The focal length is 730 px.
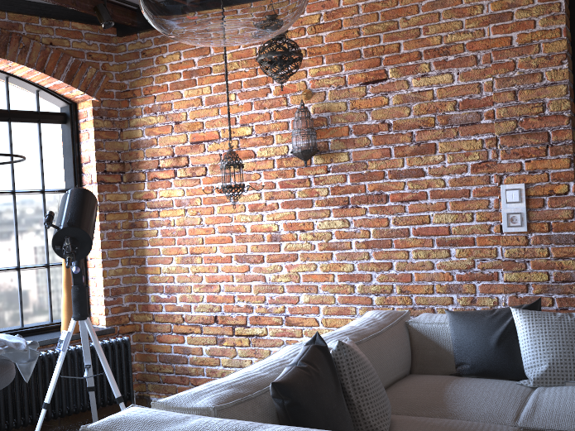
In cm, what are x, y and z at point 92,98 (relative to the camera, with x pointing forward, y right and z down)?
(503, -135, -82)

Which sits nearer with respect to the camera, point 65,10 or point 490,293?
point 490,293

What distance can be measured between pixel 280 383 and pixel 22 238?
133 feet

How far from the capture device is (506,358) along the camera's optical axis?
3530 millimetres

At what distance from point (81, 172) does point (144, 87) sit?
761 mm

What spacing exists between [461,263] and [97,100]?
267cm

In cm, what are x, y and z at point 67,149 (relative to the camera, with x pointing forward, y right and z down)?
(521, -159, -48)

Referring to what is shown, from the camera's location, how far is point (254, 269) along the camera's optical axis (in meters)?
4.76

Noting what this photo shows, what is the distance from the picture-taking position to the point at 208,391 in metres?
2.49

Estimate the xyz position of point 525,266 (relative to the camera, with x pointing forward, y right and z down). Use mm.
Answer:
(4005, 1270, 275)

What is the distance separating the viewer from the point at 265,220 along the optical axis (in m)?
4.71

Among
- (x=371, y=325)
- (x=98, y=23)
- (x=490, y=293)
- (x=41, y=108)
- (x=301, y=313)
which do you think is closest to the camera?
(x=371, y=325)

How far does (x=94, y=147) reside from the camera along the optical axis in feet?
17.3

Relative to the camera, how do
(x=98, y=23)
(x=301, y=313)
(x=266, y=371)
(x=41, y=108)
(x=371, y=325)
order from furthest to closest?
(x=41, y=108)
(x=98, y=23)
(x=301, y=313)
(x=371, y=325)
(x=266, y=371)

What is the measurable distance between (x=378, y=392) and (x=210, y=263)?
230 centimetres

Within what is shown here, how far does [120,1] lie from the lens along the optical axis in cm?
482

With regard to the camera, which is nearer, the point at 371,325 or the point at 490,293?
the point at 371,325

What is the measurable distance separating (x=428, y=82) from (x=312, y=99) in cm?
72

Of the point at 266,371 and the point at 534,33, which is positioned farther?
the point at 534,33

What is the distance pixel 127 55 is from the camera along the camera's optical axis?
5169mm

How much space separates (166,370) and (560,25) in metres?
3.29

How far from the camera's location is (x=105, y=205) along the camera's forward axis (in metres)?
5.09

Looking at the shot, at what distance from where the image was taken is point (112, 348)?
4847mm
